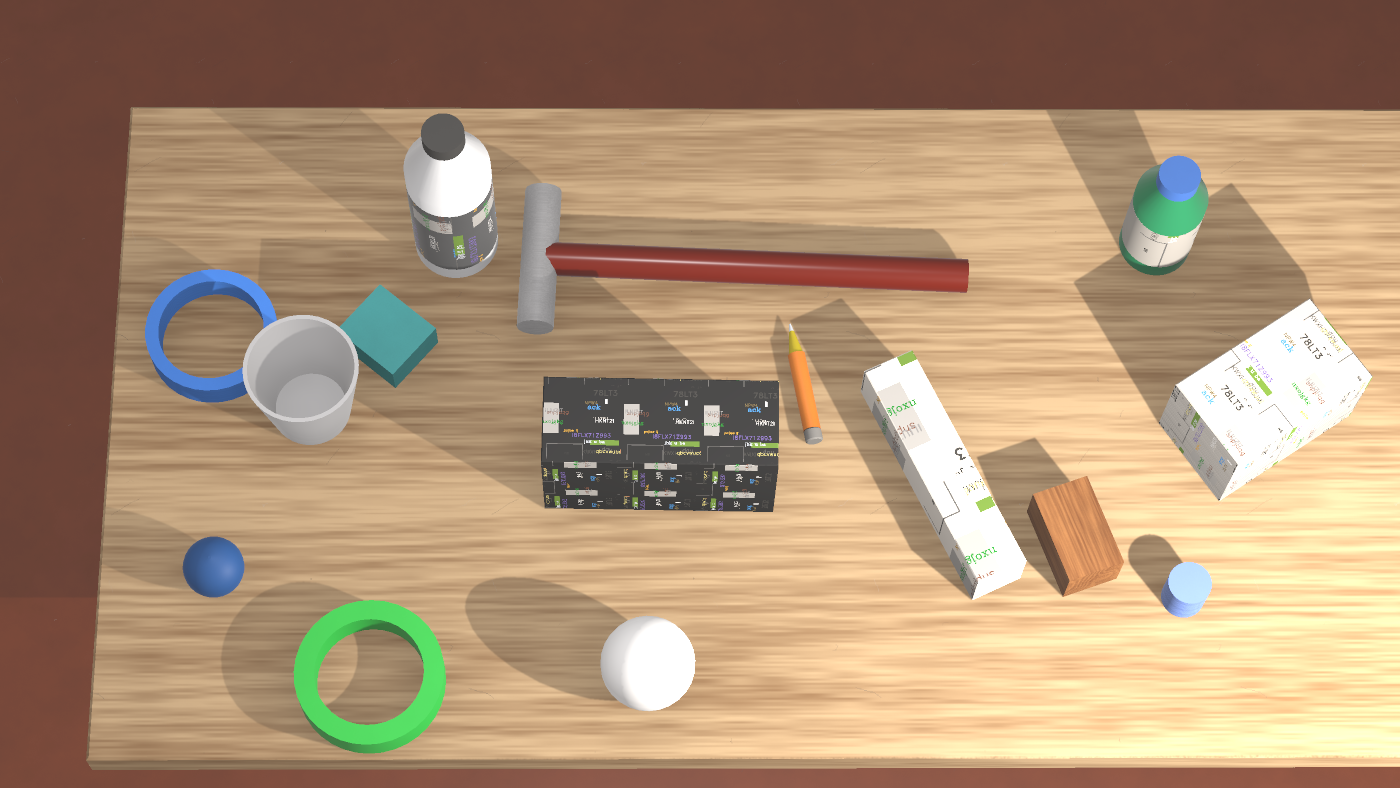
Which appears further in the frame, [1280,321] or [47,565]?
[47,565]

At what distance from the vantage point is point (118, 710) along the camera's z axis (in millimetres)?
2131

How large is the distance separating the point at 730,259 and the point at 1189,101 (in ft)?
3.031

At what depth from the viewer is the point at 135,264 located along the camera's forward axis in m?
2.256

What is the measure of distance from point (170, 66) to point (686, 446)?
109.7cm

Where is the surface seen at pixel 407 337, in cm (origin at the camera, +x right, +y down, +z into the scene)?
(-21.1, -4.1, 221.0)

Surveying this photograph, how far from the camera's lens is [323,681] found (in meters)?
2.142

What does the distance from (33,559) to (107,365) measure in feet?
0.658

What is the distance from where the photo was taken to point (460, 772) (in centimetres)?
275.4

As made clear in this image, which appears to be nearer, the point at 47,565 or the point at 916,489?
the point at 916,489

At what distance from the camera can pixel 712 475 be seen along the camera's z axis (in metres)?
2.124

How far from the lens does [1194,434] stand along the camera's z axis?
217.4 centimetres

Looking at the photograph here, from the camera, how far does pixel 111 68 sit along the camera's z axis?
300.8 cm

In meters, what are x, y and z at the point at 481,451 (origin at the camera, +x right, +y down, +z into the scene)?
(-0.157, 0.041, 2.207)

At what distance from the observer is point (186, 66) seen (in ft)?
9.877

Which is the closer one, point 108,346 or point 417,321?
point 417,321

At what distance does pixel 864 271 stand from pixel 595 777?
70.8cm

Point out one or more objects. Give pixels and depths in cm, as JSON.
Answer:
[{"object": "bottle", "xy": [451, 198], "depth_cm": 213.8}, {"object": "block", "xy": [1075, 536], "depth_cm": 215.2}]
